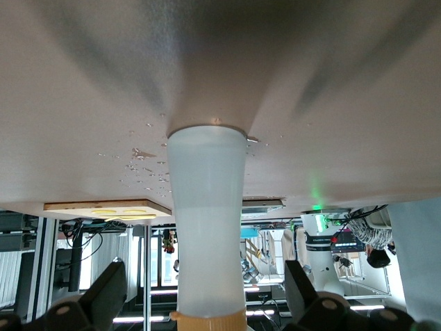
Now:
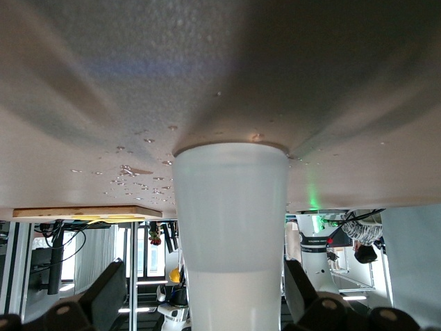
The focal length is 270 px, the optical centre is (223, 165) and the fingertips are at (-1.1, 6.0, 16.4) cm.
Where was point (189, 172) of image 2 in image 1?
[176, 156]
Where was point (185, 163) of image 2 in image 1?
[173, 146]
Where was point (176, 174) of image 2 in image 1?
[169, 158]
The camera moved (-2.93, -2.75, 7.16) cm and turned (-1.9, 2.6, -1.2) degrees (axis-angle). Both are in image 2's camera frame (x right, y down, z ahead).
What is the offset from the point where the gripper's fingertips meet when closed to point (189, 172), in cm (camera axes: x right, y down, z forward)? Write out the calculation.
In image 1: (176, 156)
Lens distortion: small
Without the rotation = (176, 156) rotated by (1.9, -2.6, 1.2) degrees = (163, 146)
Shift in x = 163 - 189 = -26 px
Pixels from centre = 163 - 223 = -60 px
Depth = (focal length × move right - pixels from centre × move ahead) / shift = (270 × (-2.93) - (-60) × 7.16) / (-26) = (-791.1 - (-429.6)) / (-26) = -361.5 / (-26) = 13.9 cm
Right of the camera = (x - centre x) × depth / focal length = (189 - 223) × 13.9 / 270 = -1.8 cm
Down from the camera = (y - centre y) × depth / focal length = (172 - 165) × 13.9 / 270 = 0.4 cm
From the fingertips = (right, down, depth) - fingertips = (-1.8, 0.4, 13.9) - (-1.1, 6.0, 16.4) = (-0.7, -5.6, -2.5) cm
Would closing now pinch that exact spot? no
